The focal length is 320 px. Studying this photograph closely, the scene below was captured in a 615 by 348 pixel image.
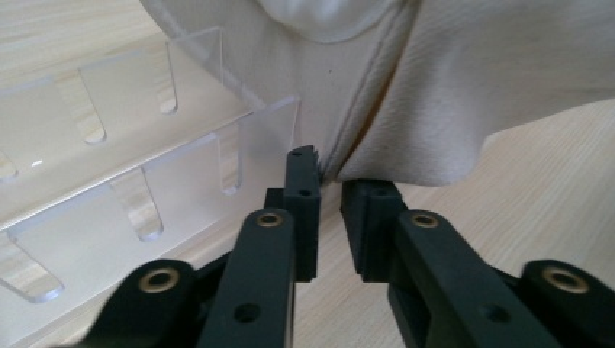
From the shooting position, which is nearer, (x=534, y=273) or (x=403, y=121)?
(x=534, y=273)

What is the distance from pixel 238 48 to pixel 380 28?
11.0 cm

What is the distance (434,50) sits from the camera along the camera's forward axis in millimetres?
68

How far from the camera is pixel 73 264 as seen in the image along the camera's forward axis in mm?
115

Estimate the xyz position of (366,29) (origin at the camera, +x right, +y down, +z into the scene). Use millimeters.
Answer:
(15, -37, 80)

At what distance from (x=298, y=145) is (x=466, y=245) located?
9.9cm

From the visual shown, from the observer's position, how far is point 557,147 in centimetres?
23.2

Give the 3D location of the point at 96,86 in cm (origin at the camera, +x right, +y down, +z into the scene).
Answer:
(-9.7, -4.1, 14.4)

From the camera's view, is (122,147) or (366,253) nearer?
(366,253)

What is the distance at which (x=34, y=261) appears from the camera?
0.335 feet

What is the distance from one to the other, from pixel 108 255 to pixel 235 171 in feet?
0.20

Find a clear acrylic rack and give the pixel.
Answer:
[131,167]

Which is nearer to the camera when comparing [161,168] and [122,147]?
[161,168]

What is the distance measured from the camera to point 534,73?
7.3cm

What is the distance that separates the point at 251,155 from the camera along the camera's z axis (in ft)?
0.46

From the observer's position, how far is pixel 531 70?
0.07 m

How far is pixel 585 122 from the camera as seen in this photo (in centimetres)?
25.4

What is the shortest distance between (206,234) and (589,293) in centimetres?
14.9
